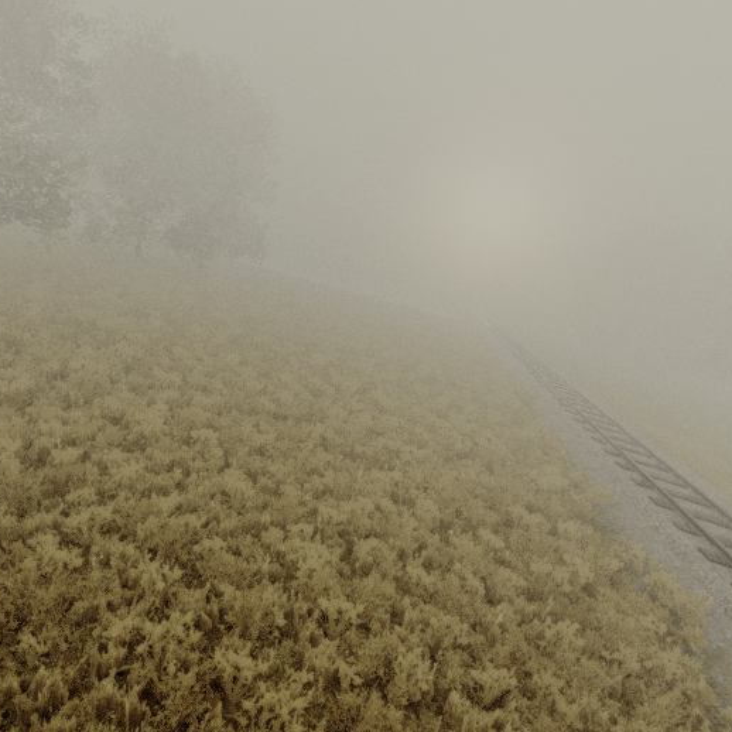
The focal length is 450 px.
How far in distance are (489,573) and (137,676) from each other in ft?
18.6

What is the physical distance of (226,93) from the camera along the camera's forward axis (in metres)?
30.9

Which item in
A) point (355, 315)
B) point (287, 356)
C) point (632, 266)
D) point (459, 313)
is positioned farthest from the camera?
point (459, 313)

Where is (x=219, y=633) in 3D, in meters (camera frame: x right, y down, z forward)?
(-1.88, 3.38, 5.89)

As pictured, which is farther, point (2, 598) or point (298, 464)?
point (298, 464)

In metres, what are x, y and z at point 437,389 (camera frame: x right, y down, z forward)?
(2.96, 0.92, 19.46)

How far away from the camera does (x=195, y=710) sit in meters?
4.93

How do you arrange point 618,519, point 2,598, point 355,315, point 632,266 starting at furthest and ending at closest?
1. point 632,266
2. point 355,315
3. point 618,519
4. point 2,598

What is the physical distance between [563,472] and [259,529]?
9901 millimetres

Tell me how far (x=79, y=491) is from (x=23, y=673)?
2848mm

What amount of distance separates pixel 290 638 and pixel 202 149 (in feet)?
111

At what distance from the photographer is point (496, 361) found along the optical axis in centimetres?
3065

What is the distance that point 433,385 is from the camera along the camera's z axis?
1986cm

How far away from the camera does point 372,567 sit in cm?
801

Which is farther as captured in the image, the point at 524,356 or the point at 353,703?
the point at 524,356

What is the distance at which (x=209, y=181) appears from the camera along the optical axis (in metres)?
32.0

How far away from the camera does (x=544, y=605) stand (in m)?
8.06

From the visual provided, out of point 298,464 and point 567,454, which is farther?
point 567,454

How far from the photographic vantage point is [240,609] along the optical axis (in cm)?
634

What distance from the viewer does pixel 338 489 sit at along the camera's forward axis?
376 inches

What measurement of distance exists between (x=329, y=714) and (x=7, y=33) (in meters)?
28.3
